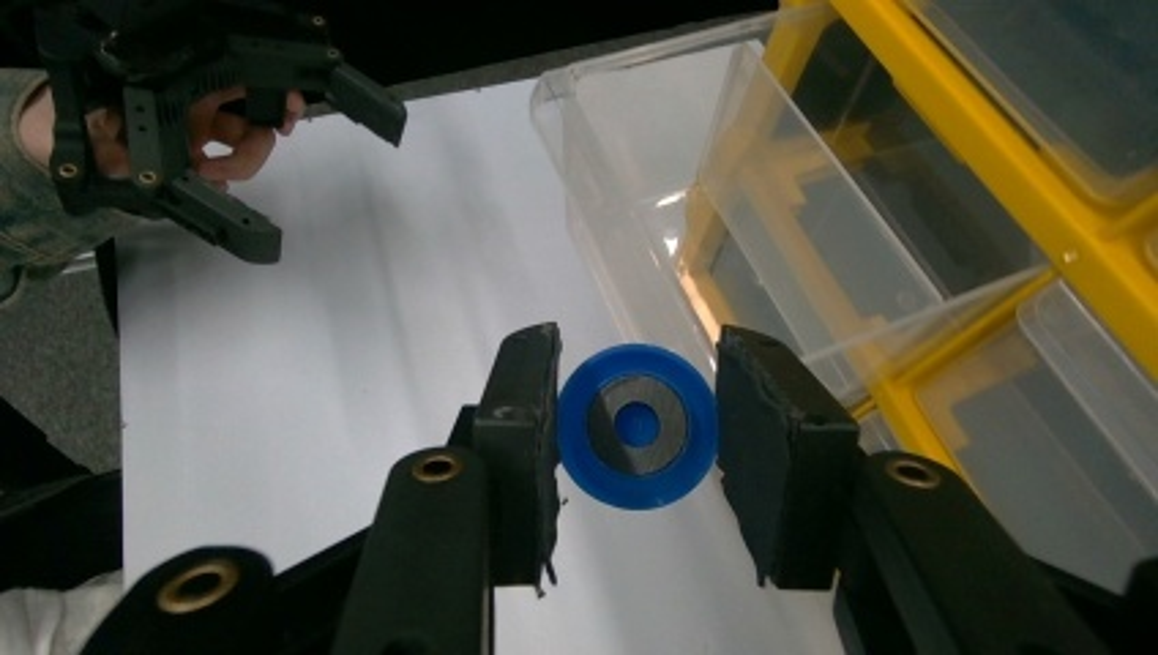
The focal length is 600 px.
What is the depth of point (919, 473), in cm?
6.7
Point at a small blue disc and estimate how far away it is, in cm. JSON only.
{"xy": [634, 424], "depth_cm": 8.8}
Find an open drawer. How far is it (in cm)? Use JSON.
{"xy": [643, 176], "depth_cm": 24.7}
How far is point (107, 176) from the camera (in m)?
0.22
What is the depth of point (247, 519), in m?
0.31
